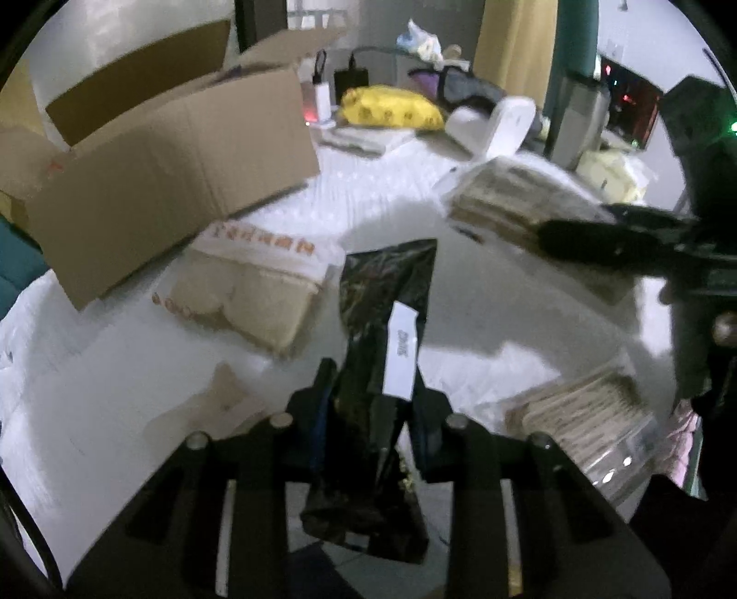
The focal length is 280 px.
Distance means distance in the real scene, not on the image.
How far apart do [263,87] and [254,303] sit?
0.606ft

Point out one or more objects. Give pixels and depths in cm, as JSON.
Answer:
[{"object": "black snack pouch", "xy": [383, 323], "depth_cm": 10.8}, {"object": "open cardboard box", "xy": [175, 184], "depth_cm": 16.9}, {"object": "pale toast pack", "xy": [249, 286], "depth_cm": 16.8}]

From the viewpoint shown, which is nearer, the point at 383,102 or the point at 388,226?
the point at 388,226

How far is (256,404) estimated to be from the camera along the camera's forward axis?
0.422 feet

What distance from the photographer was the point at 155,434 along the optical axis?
0.407 ft

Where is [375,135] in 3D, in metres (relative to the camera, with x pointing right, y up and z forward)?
(0.010, 0.207, 0.320)

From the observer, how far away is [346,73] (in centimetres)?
33.0

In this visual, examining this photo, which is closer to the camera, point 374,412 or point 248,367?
point 374,412

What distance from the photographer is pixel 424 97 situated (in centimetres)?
33.3

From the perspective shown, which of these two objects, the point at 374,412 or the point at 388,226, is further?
the point at 388,226

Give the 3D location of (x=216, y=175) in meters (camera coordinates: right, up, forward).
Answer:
(-0.122, 0.099, 0.190)

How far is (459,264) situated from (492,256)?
1.32 inches

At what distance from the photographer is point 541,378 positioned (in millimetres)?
155

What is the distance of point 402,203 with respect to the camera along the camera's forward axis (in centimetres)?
25.9

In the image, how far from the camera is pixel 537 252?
4.55 inches

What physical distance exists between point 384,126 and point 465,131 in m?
0.11

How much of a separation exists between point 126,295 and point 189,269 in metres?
0.09

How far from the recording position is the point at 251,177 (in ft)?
0.70
